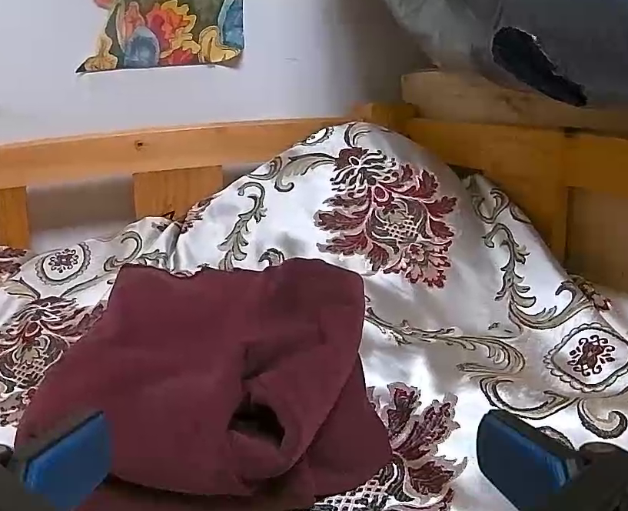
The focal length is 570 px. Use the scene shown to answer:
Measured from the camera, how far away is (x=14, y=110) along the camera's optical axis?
68.5 centimetres

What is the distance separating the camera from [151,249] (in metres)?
0.612

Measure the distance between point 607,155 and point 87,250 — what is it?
0.573 m

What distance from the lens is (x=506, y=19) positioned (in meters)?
0.453

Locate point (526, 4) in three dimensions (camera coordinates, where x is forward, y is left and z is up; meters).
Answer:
(0.424, -0.179, 0.211)

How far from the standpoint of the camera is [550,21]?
0.405m

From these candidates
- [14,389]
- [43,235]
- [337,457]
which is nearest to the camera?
[337,457]

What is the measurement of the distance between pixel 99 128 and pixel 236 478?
0.596 metres

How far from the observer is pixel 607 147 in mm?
459

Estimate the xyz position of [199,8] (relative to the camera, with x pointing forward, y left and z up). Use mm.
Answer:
(749, 161, 352)

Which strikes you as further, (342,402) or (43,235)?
(43,235)

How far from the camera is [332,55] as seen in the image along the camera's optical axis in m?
0.837

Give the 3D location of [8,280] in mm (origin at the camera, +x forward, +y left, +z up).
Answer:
(578, 343, -27)

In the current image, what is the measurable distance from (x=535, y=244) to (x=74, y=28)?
641 millimetres

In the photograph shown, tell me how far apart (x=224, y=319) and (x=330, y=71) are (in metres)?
0.516

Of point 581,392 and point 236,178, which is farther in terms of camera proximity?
point 236,178

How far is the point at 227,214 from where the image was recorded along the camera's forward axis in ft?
2.102

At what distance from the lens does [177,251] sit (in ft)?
1.979

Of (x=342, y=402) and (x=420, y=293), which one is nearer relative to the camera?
(x=342, y=402)

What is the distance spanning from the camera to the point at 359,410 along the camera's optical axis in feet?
1.067

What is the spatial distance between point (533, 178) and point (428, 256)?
141 mm

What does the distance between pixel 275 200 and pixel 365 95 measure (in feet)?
1.085

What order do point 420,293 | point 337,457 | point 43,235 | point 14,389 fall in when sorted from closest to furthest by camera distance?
1. point 337,457
2. point 14,389
3. point 420,293
4. point 43,235
